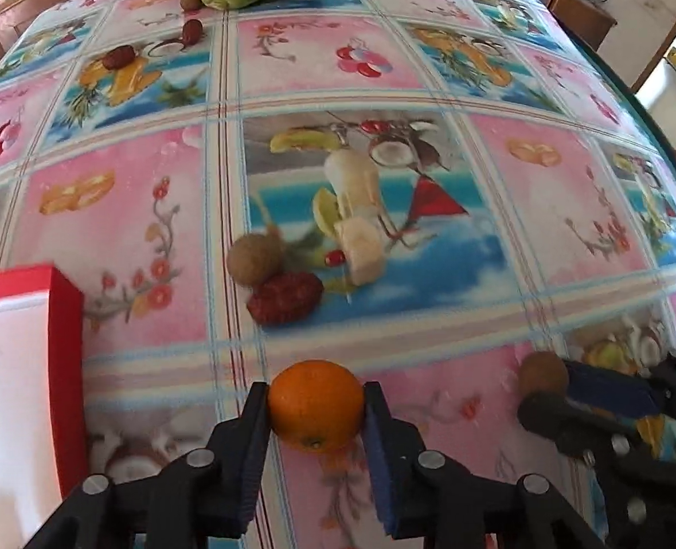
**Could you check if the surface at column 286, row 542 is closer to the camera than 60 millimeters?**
nope

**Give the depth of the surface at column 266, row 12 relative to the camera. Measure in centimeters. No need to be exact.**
25 centimeters

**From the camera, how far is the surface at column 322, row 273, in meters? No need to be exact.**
0.15 meters

